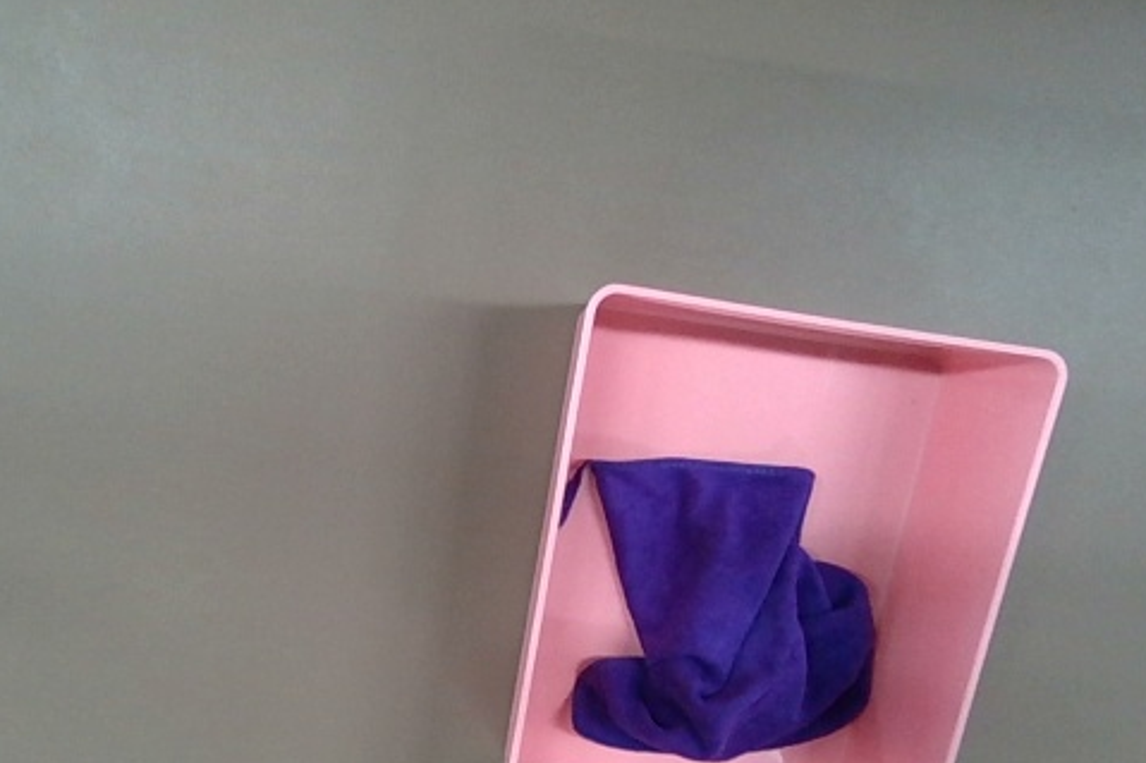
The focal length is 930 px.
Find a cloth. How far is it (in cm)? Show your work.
Pixel: (757, 637)
Edge pixels: (718, 462), (718, 759)
Apparent span = 759 - 462 = 297 px
Actual span ≈ 17.8 cm
Depth = focal length * actual span / apparent span = 930 * 17.8 / 297 = 55.7 cm
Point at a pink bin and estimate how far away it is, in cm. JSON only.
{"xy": [917, 429], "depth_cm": 56.0}
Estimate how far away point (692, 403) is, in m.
0.556
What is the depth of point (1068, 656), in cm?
59.3
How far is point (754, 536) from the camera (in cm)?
55.3
